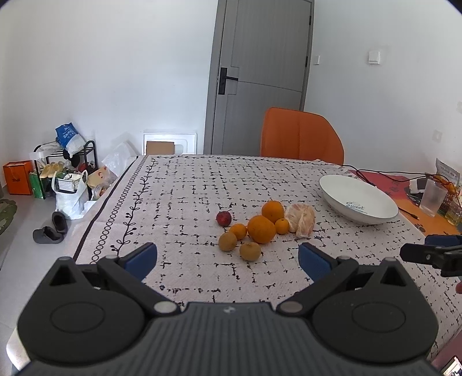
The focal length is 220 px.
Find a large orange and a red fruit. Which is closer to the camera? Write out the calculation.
Large orange: pixel (260, 229), depth ~ 29.9 cm
Red fruit: pixel (223, 217), depth ~ 33.6 cm
Depths: 29.9 < 33.6
Closer: large orange
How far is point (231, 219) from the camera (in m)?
0.342
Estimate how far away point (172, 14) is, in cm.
126.0
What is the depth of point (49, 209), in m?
1.416
